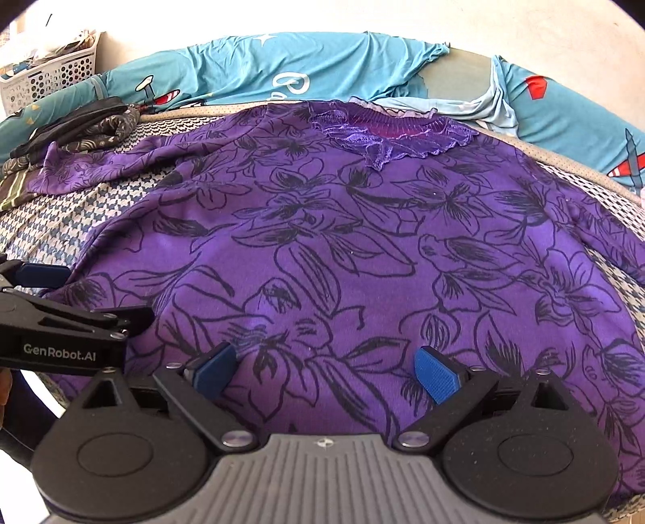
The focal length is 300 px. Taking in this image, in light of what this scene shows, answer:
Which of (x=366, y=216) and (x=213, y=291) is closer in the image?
(x=213, y=291)

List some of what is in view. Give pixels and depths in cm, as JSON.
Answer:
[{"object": "frilled collar", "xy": [395, 135], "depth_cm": 37.7}]

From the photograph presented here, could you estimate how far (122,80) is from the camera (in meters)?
0.529

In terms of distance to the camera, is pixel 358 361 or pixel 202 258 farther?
pixel 202 258

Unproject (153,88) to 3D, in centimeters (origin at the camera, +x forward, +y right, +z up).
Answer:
(53.7, -41.9, 46.7)

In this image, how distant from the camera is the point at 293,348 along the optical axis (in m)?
0.153

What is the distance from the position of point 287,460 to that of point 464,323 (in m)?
0.149

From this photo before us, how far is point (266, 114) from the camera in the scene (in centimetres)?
41.1

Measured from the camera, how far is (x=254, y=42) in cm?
46.1

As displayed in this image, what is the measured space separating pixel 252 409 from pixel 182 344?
0.057 metres

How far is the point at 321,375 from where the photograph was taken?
14.3 centimetres

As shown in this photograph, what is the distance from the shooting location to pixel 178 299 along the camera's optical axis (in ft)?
0.566

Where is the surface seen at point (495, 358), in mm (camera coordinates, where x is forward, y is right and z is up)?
(146, 97, -45)

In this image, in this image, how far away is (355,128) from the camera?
0.394m

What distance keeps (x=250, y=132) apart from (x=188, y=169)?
0.115 m

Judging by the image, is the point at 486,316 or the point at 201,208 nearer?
the point at 486,316

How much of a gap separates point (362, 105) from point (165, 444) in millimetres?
503

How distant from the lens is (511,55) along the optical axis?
15.88 inches
